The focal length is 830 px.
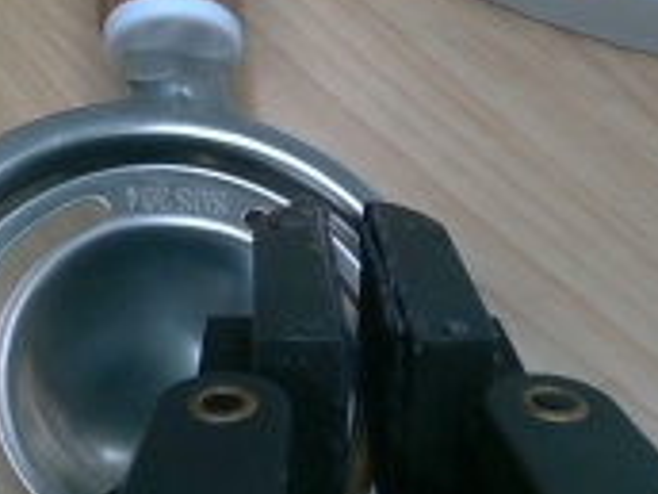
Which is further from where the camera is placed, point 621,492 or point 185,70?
point 185,70

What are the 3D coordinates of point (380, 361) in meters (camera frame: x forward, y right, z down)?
(0.083, 0.005, 0.011)

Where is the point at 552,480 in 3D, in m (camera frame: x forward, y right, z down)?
(0.062, 0.016, 0.017)

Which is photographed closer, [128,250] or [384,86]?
[128,250]

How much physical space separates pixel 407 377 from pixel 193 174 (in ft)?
0.14

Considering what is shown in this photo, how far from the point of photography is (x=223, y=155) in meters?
0.10

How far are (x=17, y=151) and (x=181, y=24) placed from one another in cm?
2.7

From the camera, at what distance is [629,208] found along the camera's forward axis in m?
0.12

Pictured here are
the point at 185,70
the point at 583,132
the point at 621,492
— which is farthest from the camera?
the point at 583,132

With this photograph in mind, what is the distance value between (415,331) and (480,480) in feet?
0.05

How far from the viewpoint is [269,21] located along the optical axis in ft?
0.45

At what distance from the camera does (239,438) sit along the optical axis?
0.07 metres

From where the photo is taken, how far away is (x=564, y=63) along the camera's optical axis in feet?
0.44

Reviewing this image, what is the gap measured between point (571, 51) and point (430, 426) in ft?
0.27

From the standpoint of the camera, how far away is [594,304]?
0.380 feet

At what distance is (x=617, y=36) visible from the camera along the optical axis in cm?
13.3

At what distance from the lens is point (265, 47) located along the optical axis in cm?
13.4

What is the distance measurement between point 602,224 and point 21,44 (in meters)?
0.10

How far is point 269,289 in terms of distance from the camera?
0.08m

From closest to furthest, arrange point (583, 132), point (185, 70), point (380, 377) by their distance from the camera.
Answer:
point (380, 377), point (185, 70), point (583, 132)

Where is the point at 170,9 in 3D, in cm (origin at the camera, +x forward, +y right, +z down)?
(11.6, -2.2, -3.3)

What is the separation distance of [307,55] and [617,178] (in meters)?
0.05
